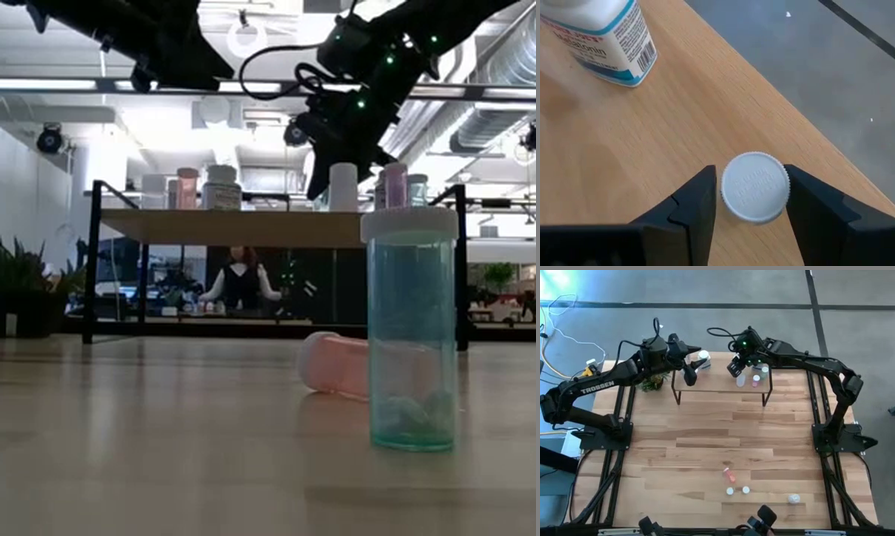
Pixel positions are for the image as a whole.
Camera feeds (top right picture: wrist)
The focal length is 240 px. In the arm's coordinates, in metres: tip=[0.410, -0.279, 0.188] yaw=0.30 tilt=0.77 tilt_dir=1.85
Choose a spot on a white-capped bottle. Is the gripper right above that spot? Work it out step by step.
White-capped bottle: at (756, 187)
Going straight down, the gripper lands at: (754, 174)
Gap right in the picture ≈ -0.002 m
Gap up in the picture ≈ -0.010 m
Picture right, in the arm's axes = (cos(yaw), sin(yaw)) = (cos(0.30), sin(0.30)) = (0.955, 0.296)
Picture up, in the arm's axes = (-sin(yaw), cos(yaw)) = (-0.296, 0.955)
Move = gap right × picture right + gap up × picture up = -0.002 × (0.955, 0.296) + (-0.010) × (-0.296, 0.955) = (0.001, -0.010) m
Target = tip + move = (0.410, -0.279) + (0.001, -0.010) = (0.411, -0.289) m
Length of the move = √(0.001² + (-0.010)²) = 0.010 m
Lined up (within 0.02 m)? 0.010 < 0.02, so yes
